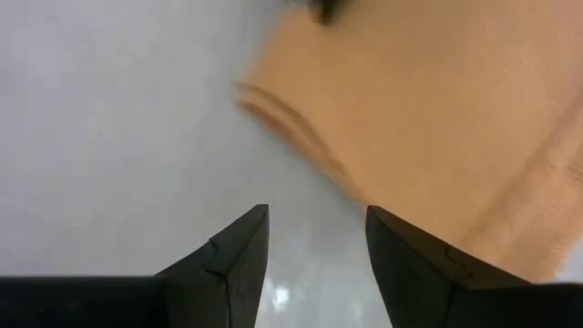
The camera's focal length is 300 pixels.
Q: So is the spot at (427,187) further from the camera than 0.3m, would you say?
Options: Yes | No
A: No
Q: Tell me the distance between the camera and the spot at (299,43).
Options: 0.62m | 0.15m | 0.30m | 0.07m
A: 0.15m
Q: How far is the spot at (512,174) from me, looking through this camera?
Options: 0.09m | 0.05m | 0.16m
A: 0.16m
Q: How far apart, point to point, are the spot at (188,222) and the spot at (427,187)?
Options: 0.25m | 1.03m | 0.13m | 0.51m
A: 0.13m
